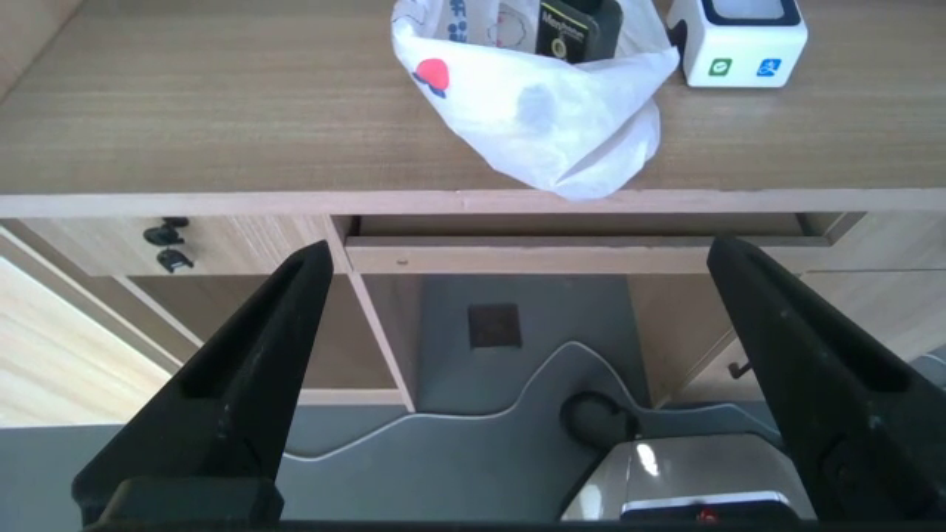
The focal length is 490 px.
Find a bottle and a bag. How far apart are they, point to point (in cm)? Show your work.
Bottle: pixel (580, 22), depth ≈ 37.0 cm
Bag: pixel (556, 118), depth ≈ 34.7 cm
Difference across the image ≈ 8.6 cm
Depth difference = 37.0 − 34.7 = 2.3 cm
Total distance = √(difference across the image² + depth difference²) = √(8.6² + 2.3²) = 8.9 cm
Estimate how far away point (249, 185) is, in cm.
40.4
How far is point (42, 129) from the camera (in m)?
0.443
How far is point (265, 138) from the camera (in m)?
0.436
